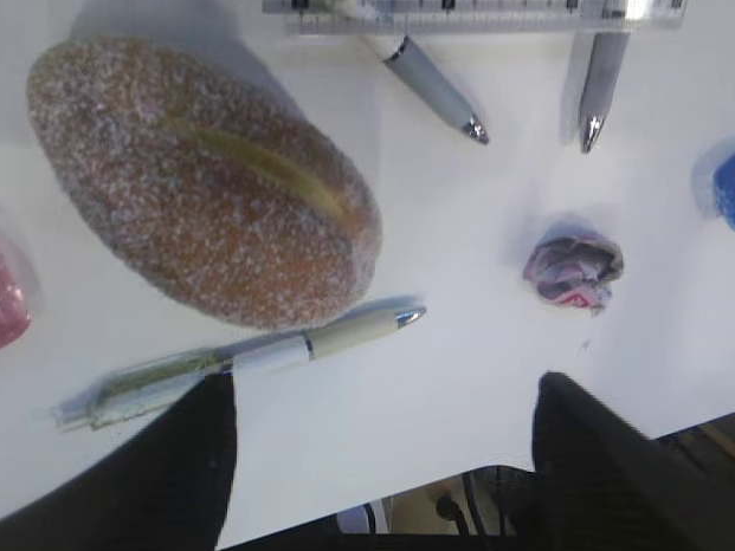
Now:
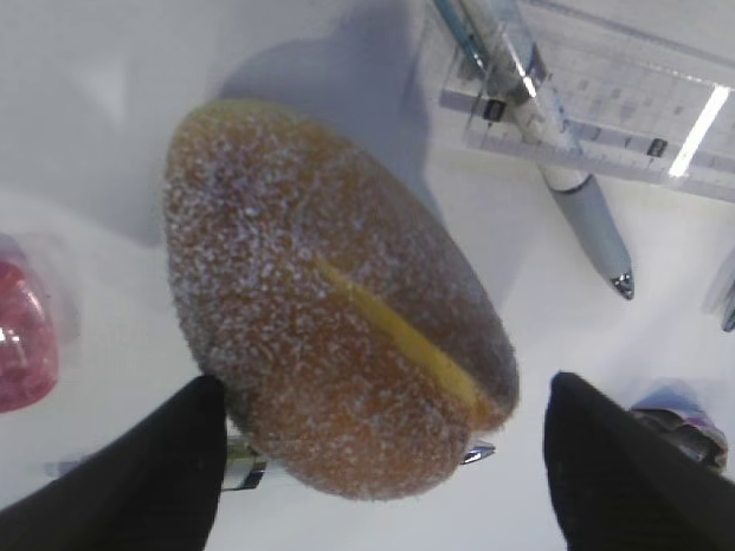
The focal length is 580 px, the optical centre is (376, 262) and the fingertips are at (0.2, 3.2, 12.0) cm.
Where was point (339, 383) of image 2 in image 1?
[215, 202]
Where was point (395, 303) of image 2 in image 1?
[230, 125]
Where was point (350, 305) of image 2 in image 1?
[201, 144]
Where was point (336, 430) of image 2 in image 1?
[232, 245]
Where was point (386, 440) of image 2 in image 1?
[274, 243]
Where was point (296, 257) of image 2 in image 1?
[146, 124]
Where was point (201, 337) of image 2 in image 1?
[100, 210]
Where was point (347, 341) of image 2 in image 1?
[207, 168]
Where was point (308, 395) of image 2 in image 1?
[196, 220]
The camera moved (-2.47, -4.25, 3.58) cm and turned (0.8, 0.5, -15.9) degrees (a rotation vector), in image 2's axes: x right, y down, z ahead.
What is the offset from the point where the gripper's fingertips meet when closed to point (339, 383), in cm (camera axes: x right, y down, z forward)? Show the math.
In image 1: (215, 202)
Lens distortion: small
With the camera's turn undone = (215, 202) rotated by (-0.8, -0.5, 15.9) degrees = (231, 167)
Parallax in y = 167 - 383 = -216 px
Pixels from centre = 167 - 262 = -95 px
Depth = (focal length * move down - pixels from centre * move ahead) / parallax = (580 * (-4.25) - (-95) * 3.58) / (-216) = (-2465 - (-340.1)) / (-216) = -2124.9 / (-216) = 9.8 cm
Right of the camera = (x - centre x) * depth / focal length = (339 - 376) * 9.8 / 580 = -0.6 cm
Down from the camera = (y - centre y) * depth / focal length = (383 - 262) * 9.8 / 580 = 2.0 cm
From the fingertips = (right, down, depth) - fingertips = (-0.6, 2.0, 9.8) - (0.2, 3.2, 12.0) = (-0.8, -1.2, -2.2) cm
Between the fingers? no
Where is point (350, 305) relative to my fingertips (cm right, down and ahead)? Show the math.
In image 1: (201, 144)
Lens distortion: small
With the camera's turn undone = (201, 144) rotated by (-0.8, -0.5, 15.9) degrees = (234, 108)
Parallax in y = 108 - 305 = -197 px
Pixels from centre = 108 - 262 = -154 px
Depth = (focal length * move down - pixels from centre * move ahead) / parallax = (580 * (-4.25) - (-154) * 3.58) / (-197) = (-2465 - (-551.32)) / (-197) = -1913.68 / (-197) = 9.7 cm
Right of the camera = (x - centre x) * depth / focal length = (350 - 376) * 9.7 / 580 = -0.4 cm
Down from the camera = (y - centre y) * depth / focal length = (305 - 262) * 9.7 / 580 = 0.7 cm
From the fingertips = (right, down, depth) - fingertips = (-0.4, 0.7, 9.7) - (0.2, 3.2, 12.0) = (-0.6, -2.5, -2.3) cm
Between the fingers? no
